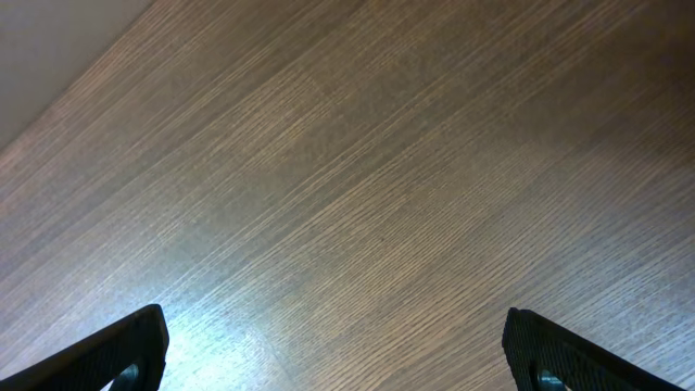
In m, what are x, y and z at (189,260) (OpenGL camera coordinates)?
(-0.136, -0.058, -0.309)

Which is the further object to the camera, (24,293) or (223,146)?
(24,293)

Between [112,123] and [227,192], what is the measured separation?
134 millimetres

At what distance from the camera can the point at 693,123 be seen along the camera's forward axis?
0.254 m

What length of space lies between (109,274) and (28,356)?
11.5cm

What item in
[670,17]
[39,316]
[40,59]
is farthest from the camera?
[39,316]

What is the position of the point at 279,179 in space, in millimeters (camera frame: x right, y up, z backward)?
(-55, 12, -299)

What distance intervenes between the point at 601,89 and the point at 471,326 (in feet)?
0.673

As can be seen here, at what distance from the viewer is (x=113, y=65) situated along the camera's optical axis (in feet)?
1.079

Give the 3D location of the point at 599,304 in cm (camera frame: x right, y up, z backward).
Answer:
(18.9, -8.2, -25.8)

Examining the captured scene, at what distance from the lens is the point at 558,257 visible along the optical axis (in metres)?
0.264

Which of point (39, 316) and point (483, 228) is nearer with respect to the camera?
point (483, 228)

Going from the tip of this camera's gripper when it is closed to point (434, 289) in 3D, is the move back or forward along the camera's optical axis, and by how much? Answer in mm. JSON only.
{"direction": "forward", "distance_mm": 182}

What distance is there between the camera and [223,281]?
0.996ft

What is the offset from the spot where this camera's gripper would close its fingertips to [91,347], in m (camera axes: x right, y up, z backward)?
(-0.048, 0.005, 0.028)

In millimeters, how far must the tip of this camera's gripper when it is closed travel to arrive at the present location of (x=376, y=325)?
202

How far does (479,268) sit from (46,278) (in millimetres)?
393

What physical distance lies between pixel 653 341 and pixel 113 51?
1.669ft

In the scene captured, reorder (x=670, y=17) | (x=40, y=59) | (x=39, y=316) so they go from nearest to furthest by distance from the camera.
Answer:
(x=670, y=17), (x=40, y=59), (x=39, y=316)

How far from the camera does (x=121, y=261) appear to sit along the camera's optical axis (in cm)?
32.0

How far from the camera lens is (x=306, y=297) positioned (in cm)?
29.2

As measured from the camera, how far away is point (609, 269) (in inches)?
10.16

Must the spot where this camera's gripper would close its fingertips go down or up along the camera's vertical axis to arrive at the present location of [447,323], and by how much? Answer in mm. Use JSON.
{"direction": "down", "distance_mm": 66}

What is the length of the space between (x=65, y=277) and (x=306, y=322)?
236mm

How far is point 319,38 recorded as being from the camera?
0.299 meters

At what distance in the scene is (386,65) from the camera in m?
0.289

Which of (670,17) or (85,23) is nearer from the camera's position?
(670,17)
